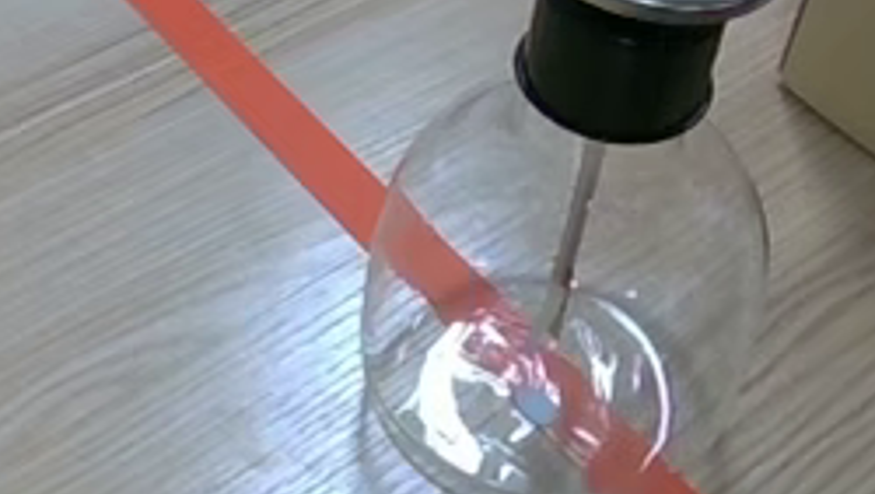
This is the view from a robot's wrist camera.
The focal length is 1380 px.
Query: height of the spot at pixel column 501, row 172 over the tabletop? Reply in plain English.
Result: Measured up from the tabletop, the spot at pixel column 501, row 172 is at 0.093 metres.
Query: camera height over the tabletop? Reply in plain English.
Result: The lens's height over the tabletop is 0.309 metres.
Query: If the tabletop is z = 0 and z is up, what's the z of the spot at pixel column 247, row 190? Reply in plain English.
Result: Relative to the tabletop, the height of the spot at pixel column 247, row 190 is 0.000 metres.
